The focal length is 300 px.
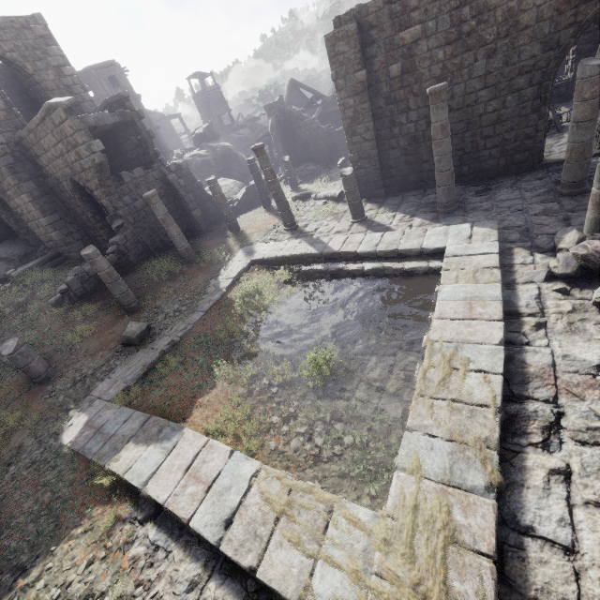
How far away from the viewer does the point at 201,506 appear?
15.6 ft

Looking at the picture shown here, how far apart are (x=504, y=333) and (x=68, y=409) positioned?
11.0 metres

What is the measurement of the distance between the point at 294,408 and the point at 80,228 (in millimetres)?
16892

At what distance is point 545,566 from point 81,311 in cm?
1425

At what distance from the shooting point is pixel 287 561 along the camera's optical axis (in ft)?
12.7

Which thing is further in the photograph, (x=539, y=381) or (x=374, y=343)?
(x=374, y=343)

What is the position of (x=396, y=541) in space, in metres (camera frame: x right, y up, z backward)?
(1.18, -2.96, -3.67)

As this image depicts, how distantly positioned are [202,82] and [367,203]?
155ft

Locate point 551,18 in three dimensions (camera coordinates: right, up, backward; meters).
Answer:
(7.61, 8.52, -9.07)

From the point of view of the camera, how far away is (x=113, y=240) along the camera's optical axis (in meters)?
13.5

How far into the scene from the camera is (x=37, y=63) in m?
14.8

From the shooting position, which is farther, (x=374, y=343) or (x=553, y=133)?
(x=553, y=133)

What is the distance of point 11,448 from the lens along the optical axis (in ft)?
25.0

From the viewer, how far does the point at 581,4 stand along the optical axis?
867cm

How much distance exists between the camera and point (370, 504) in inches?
179

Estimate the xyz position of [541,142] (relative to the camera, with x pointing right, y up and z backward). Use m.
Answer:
(8.78, 5.71, -10.91)

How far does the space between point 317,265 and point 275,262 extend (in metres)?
1.82

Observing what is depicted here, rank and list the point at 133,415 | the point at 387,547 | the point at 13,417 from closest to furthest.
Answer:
the point at 387,547, the point at 133,415, the point at 13,417

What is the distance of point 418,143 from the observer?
12.6m

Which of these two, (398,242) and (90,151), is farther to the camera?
(90,151)

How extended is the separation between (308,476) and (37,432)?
7.59 m

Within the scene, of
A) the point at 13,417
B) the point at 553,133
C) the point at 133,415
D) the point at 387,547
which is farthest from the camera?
the point at 553,133

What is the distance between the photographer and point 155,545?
4840mm
